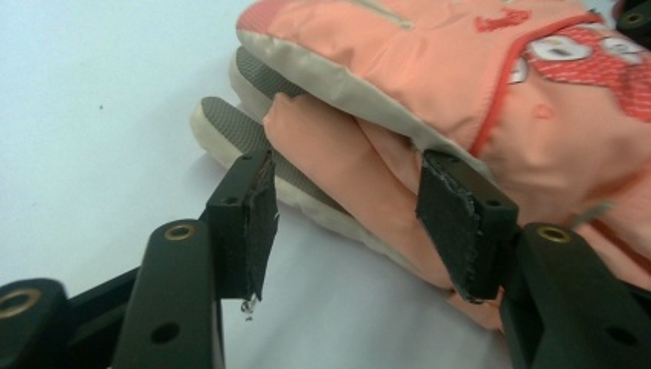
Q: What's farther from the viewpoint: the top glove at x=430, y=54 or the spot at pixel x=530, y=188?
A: Of the top glove at x=430, y=54 and the spot at pixel x=530, y=188, the more remote from the camera is the top glove at x=430, y=54.
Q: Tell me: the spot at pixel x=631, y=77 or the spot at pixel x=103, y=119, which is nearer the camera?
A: Checking the spot at pixel x=631, y=77 against the spot at pixel x=103, y=119, the one with less depth is the spot at pixel x=631, y=77.
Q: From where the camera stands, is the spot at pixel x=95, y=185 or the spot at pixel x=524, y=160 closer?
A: Weighing the spot at pixel x=95, y=185 against the spot at pixel x=524, y=160 for camera distance, the nearer is the spot at pixel x=524, y=160.
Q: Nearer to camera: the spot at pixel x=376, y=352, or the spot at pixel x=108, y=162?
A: Between the spot at pixel x=108, y=162 and the spot at pixel x=376, y=352, the nearer to the camera turns out to be the spot at pixel x=376, y=352.
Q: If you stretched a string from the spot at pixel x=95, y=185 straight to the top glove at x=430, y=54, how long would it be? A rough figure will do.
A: Between the spot at pixel x=95, y=185 and the top glove at x=430, y=54, the distance is 0.17 m.
